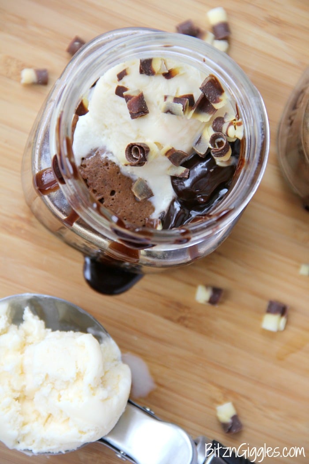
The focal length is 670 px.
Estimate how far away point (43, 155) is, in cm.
22.8
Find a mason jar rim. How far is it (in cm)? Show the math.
Pixel: (192, 55)
Edge pixels: (61, 76), (261, 178)
Size in pixels = sqrt((261 - 61)^2 + (178 - 76)^2) = 225 px
True size: about 7.2 cm
Distance from the camera = focal length * true size / size in pixels = 670 * 7.2 / 225 = 21.4 cm
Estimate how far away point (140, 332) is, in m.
0.259
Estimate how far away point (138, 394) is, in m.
0.260
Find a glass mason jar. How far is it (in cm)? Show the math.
Pixel: (77, 202)
Edge pixels: (84, 276), (196, 39)
Size in pixels = sqrt((196 - 84)^2 + (276 - 39)^2) = 262 px
True size: about 8.5 cm
Distance from the camera = focal length * true size / size in pixels = 670 * 8.5 / 262 = 21.7 cm
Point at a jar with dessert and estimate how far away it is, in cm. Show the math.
Pixel: (144, 154)
Edge pixels: (85, 277), (211, 47)
Size in pixels = sqrt((211 - 85)^2 + (277 - 47)^2) = 262 px
True size: about 8.4 cm
Distance from the camera = focal length * true size / size in pixels = 670 * 8.4 / 262 = 21.5 cm
